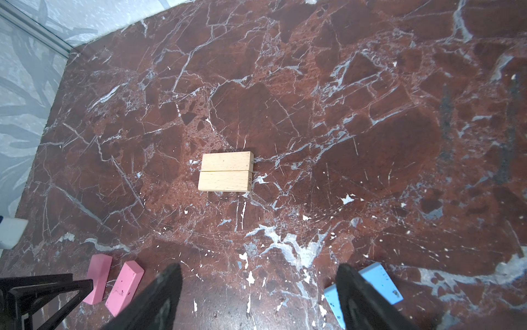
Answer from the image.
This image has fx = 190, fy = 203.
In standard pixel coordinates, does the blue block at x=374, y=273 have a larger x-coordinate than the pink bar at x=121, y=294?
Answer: yes
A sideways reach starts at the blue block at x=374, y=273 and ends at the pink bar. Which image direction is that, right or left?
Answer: left
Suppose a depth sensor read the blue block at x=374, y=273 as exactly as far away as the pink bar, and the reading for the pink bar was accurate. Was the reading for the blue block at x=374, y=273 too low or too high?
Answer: too high
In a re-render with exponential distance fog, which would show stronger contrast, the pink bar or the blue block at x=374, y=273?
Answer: the blue block
